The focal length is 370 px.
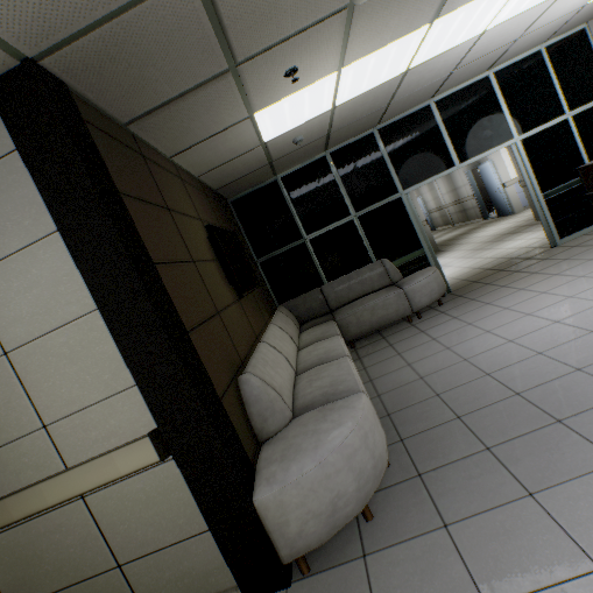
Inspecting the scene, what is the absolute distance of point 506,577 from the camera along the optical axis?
176 cm

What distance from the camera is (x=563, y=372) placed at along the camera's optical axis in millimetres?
3111

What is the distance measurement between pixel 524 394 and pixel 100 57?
3.79 m

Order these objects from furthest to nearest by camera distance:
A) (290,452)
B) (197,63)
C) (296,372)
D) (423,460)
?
(296,372) > (423,460) > (197,63) > (290,452)

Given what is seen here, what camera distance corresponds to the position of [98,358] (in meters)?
2.11

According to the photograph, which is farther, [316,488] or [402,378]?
[402,378]

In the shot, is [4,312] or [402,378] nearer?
[4,312]

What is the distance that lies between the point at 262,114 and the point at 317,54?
2.95ft

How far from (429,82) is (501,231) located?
6806 millimetres

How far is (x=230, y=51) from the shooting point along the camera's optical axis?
2688 millimetres

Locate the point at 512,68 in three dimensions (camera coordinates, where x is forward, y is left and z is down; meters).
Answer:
(6.58, -3.71, -3.94)

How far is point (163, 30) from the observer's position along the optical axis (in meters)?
2.18

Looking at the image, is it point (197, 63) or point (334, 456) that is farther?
point (197, 63)

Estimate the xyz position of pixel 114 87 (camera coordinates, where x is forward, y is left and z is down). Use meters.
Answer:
(2.45, 1.22, -1.40)

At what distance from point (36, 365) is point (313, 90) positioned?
3614 millimetres

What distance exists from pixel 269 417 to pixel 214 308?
106 centimetres

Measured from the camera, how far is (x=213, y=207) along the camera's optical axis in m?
5.27

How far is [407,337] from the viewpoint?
5.63 meters

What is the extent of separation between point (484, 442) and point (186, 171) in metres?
4.19

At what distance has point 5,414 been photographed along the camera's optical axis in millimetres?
2165

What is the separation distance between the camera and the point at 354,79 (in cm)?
421

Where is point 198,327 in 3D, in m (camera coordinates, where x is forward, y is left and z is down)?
(2.66, 0.71, 0.23)

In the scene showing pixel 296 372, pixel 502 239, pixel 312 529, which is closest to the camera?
pixel 312 529
